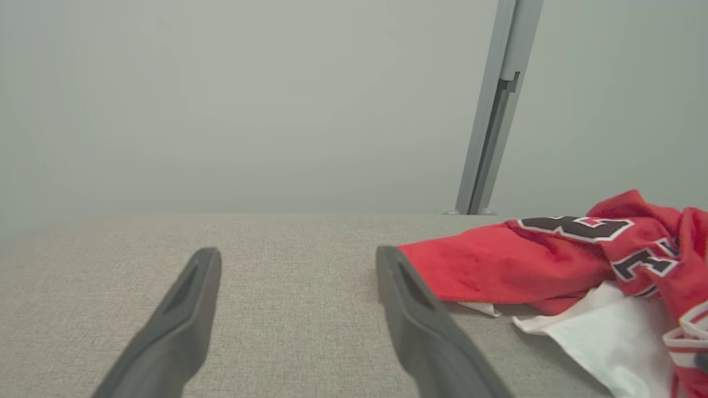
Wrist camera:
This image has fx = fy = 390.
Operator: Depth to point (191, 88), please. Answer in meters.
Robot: About 0.627 m.
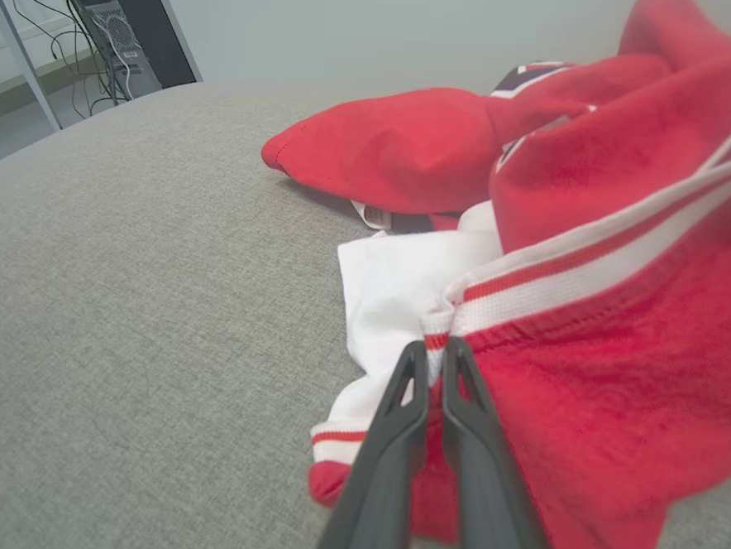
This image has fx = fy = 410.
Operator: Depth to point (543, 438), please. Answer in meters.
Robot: About 0.081 m.
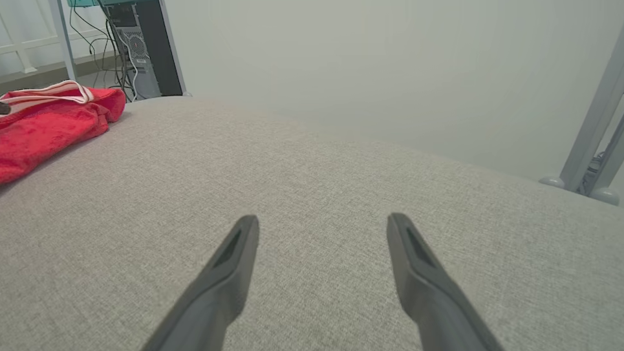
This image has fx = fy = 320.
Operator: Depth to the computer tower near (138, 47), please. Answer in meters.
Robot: About 1.321 m.
